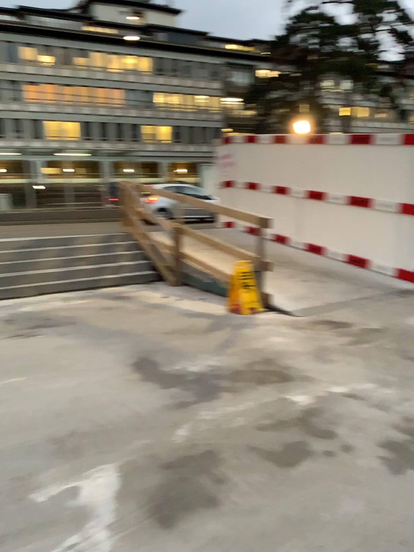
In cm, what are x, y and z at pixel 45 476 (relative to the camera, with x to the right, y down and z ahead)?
(-84, 108, 239)

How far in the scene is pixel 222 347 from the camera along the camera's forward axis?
166 inches

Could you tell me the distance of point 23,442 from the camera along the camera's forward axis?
8.89 feet

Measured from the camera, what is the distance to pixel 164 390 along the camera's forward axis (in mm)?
3365

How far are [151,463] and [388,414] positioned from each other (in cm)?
157

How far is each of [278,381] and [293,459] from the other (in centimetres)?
101

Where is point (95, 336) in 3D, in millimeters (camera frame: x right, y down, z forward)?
(-1103, 659, 4543)

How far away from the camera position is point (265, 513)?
6.84ft

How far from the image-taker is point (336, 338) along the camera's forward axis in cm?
441

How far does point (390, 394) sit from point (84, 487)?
84.9 inches

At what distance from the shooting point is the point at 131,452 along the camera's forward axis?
2590mm

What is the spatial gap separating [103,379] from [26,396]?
0.57 meters

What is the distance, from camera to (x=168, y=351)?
13.6 feet

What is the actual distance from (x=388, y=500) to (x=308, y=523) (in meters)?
0.44

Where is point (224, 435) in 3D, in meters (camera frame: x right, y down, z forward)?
(0.11, 0.99, 2.74)

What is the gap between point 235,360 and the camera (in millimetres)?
3916

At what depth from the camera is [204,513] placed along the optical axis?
6.88 ft
